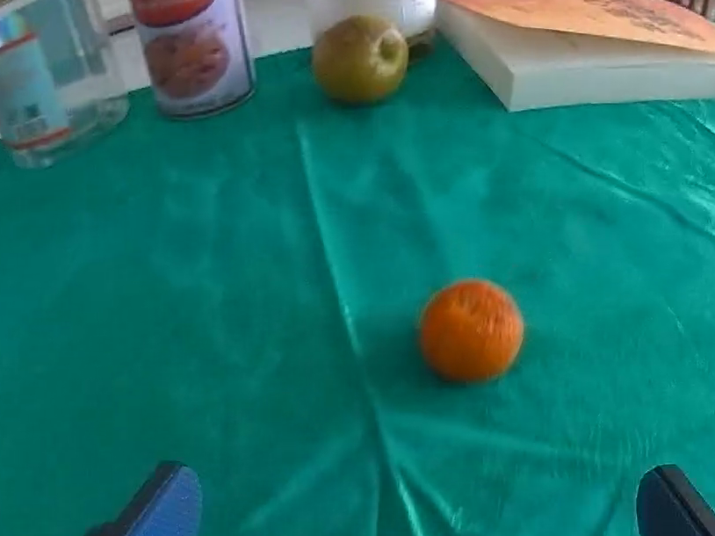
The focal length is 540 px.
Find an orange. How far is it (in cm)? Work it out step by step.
Position in the image: (471, 330)
Edge pixels: (422, 354), (519, 310)
Apparent size = √((519 - 422)² + (354 - 310)²) = 107 px
Real size ≈ 3.3 cm
Distance = focal length × real size / apparent size = 540 × 3.3 / 107 = 16.7 cm
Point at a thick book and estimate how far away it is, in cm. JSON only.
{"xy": [606, 48], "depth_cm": 27.6}
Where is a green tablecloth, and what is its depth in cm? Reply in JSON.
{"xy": [597, 278], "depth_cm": 19.7}
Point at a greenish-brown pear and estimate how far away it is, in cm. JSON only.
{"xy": [359, 57], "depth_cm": 25.3}
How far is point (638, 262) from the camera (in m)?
0.203
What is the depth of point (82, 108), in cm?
25.9
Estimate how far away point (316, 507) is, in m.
0.144
